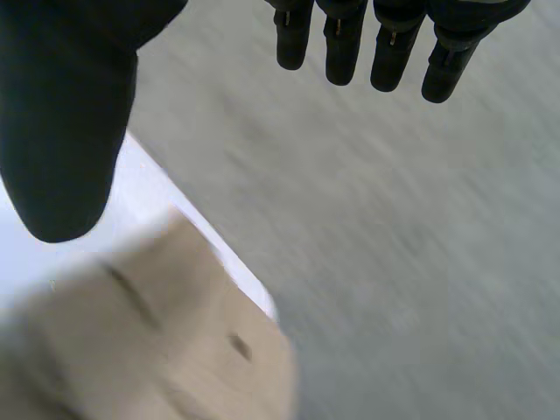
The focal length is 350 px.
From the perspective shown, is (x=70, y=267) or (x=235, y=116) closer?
(x=70, y=267)

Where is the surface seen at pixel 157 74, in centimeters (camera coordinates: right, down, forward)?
(-19.2, -21.2, 55.0)

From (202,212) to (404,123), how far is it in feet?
1.193

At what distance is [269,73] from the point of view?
1.764 feet

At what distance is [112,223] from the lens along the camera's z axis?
37.4cm

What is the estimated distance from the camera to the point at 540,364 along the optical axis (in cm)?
62.4

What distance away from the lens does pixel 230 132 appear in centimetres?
56.4

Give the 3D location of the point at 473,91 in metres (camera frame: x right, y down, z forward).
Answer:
(0.301, -0.177, 0.523)

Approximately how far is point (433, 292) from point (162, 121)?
0.552 m

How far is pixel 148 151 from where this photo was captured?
1.906 feet

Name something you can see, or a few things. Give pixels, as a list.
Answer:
- beige cloth [148,341]

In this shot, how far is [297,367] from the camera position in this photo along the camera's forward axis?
664 millimetres

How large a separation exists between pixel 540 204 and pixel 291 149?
1.361 ft

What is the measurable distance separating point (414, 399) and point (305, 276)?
0.332 meters

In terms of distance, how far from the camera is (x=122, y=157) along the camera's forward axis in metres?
0.496

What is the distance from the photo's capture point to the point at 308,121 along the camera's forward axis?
1.808 ft

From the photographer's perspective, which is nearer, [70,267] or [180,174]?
[70,267]
